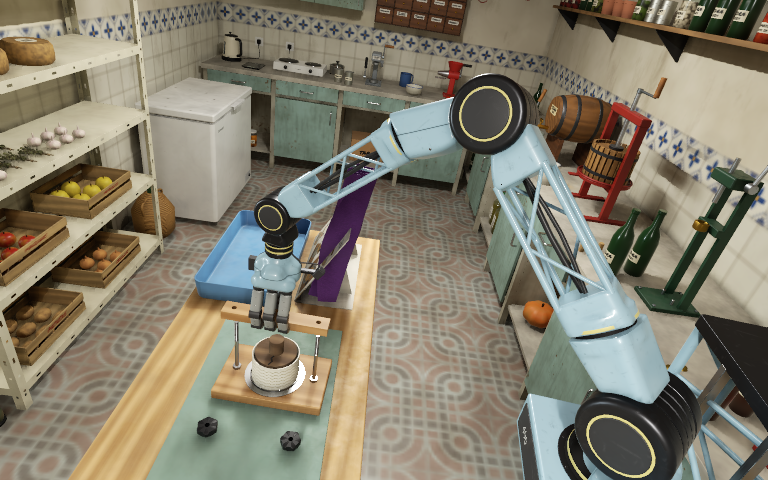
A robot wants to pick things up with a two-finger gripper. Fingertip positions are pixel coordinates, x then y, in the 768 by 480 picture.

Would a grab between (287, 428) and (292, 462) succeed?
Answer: Yes

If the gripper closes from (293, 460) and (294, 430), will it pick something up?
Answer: Yes

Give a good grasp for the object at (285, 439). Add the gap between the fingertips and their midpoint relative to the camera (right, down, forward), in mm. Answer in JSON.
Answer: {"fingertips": [[275, 445], [304, 445]], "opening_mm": 65, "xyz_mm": [-213, 465, 1038]}

